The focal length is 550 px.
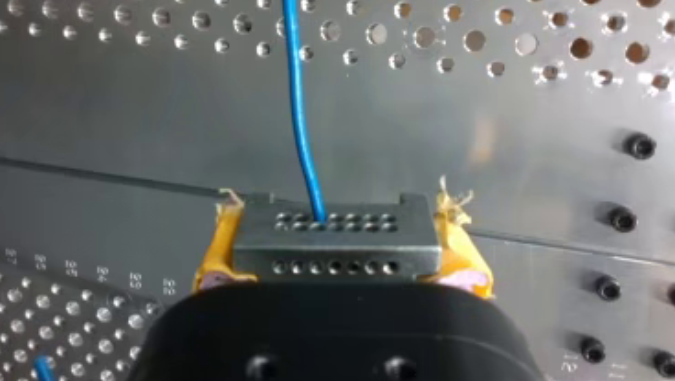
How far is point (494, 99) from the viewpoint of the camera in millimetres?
226

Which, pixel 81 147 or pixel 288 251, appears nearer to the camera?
pixel 288 251

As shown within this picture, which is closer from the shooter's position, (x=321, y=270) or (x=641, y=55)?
(x=321, y=270)

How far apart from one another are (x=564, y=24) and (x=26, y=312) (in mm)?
320

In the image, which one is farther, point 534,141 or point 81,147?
point 81,147

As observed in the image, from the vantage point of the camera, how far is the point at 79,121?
0.924ft

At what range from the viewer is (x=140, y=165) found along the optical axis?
0.278 metres

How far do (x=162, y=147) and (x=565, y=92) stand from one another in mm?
185

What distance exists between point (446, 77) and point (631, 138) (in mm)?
75

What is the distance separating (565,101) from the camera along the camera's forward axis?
21.9 centimetres

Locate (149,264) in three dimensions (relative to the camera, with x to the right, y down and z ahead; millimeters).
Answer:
(-99, 39, 291)

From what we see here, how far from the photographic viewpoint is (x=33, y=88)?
284 mm

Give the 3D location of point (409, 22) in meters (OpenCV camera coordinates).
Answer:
(0.030, -0.069, 0.228)

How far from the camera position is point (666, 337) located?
0.230 metres

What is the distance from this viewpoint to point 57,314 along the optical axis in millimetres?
316

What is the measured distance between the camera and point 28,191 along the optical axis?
0.987 feet

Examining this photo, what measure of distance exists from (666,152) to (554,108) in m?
0.045
